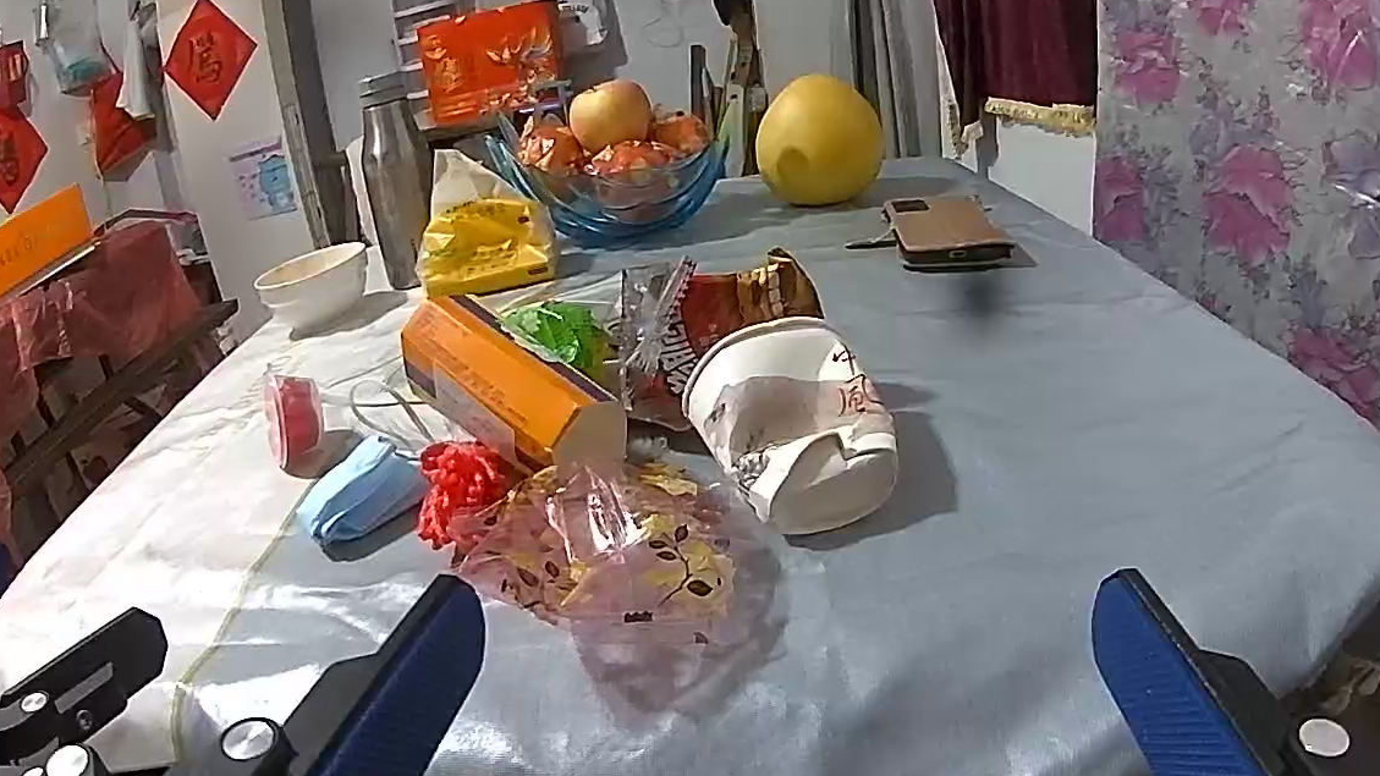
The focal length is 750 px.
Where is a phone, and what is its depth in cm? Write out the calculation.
Location: (946, 231)
Endpoints: (893, 236), (1000, 229)
Apparent size = √((1000 − 893)² + (236 − 229)²) = 107 px
Real size ≈ 8.4 cm
Distance from the camera = focal length × real size / apparent size = 750 × 8.4 / 107 = 58.9 cm
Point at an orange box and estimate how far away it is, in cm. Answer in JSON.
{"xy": [510, 380], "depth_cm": 29.6}
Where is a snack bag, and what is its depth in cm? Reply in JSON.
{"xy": [715, 314], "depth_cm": 35.2}
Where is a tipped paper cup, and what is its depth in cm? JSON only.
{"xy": [795, 422], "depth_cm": 31.6}
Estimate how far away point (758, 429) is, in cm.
31.0
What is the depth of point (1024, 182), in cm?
114.4
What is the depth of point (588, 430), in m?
0.30
